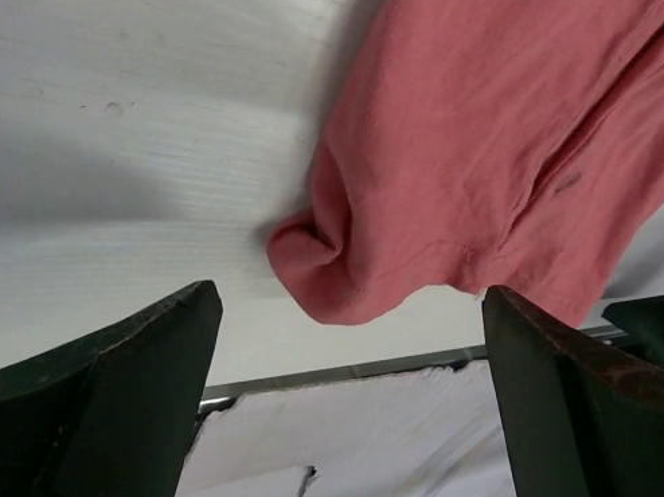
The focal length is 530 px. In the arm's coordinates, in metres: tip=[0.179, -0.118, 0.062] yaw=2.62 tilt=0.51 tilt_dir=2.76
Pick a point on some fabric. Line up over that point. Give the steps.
Fabric: pixel (561, 59)
Going straight down, the gripper lands at: (282, 194)
Error right in the image ≈ 0.106 m
Error up in the image ≈ 0.025 m
Image right, in the arm's axes = (cos(yaw), sin(yaw)) = (cos(2.62), sin(2.62)) = (-0.867, 0.498)
Image up, in the arm's axes = (-sin(yaw), cos(yaw)) = (-0.498, -0.867)
Move = error right × image right + error up × image up = 0.106 × (-0.867, 0.498) + 0.025 × (-0.498, -0.867) = (-0.104, 0.031) m
Target = tip + move = (0.179, -0.118) + (-0.104, 0.031) = (0.075, -0.087) m
Length of the move = √((-0.104)² + 0.031²) = 0.109 m
Lined up already (within 0.02 m)? 0.109 ≥ 0.02, so no
